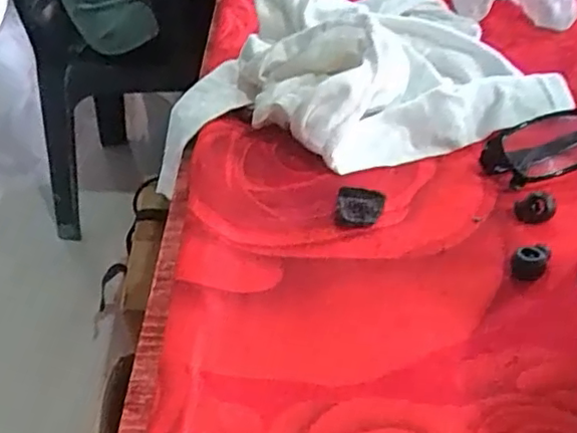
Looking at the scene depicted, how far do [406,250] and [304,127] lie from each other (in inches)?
3.75

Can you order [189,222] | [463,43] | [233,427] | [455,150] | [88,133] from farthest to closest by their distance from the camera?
[88,133] > [463,43] > [455,150] > [189,222] > [233,427]

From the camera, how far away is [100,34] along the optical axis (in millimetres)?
969

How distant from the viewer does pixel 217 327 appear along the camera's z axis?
0.953 ft

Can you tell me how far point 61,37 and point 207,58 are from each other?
51.5 centimetres

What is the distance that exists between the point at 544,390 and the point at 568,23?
36.9 centimetres

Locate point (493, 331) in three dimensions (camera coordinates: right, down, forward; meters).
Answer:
(0.087, 0.048, 0.276)

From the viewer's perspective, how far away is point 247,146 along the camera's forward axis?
16.14 inches

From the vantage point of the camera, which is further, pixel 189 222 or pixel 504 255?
pixel 189 222

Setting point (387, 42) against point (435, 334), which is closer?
point (435, 334)

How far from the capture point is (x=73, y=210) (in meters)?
1.187

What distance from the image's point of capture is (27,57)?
193.3 centimetres

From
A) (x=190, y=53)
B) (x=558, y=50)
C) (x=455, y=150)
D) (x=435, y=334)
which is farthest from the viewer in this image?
(x=190, y=53)

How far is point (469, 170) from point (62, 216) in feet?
3.218

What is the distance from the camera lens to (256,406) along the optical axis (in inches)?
9.97

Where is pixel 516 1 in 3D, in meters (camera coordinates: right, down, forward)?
(0.186, -0.175, 0.534)

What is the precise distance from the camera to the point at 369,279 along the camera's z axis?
0.304 metres

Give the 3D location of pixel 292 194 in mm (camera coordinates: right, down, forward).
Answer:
(2, -12, 362)

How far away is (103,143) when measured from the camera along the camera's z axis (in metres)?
1.379

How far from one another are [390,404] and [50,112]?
0.966m

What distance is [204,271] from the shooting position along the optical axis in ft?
1.032

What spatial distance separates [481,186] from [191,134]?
193mm

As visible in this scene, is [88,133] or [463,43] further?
[88,133]
